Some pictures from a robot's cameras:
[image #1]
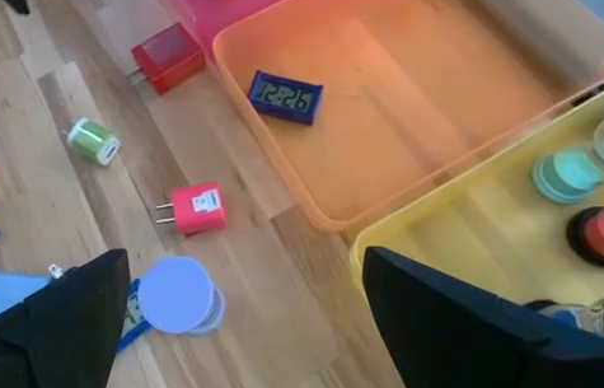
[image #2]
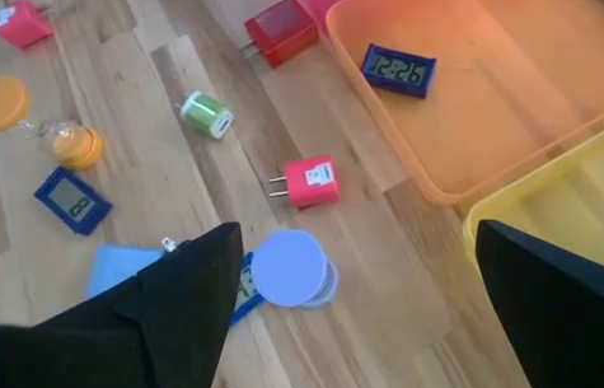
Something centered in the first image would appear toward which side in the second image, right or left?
Right
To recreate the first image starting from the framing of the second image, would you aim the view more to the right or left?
Right
